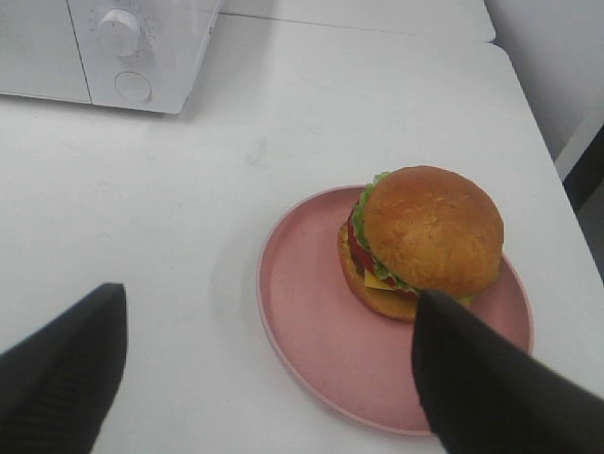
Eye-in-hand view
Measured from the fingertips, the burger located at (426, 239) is 24 centimeters away.
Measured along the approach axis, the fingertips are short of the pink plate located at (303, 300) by 23 centimeters.
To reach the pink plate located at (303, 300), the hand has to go right.
